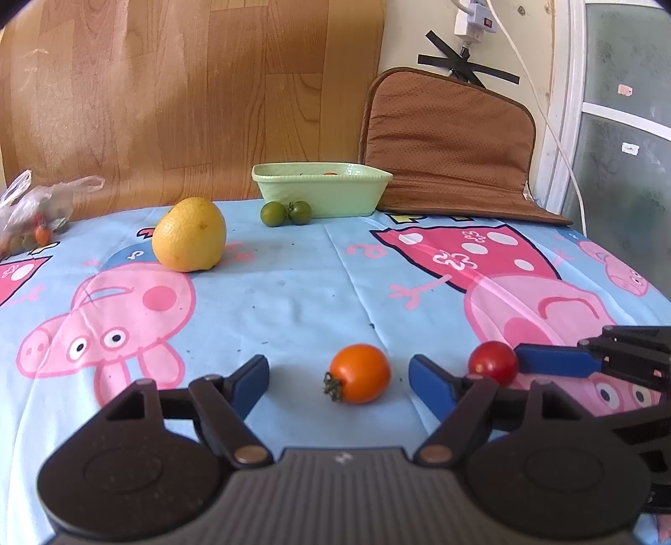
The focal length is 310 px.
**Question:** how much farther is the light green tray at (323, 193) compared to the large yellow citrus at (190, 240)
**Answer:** 13.4 centimeters

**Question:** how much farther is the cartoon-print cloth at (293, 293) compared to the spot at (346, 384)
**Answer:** 8.4 centimeters

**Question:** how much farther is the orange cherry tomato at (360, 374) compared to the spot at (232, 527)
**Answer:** 10.3 centimeters

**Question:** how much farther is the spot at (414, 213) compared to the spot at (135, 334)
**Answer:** 21.8 centimeters

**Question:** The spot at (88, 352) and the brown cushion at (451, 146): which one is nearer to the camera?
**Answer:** the spot at (88, 352)

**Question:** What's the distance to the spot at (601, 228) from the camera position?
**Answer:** 45.5 centimeters

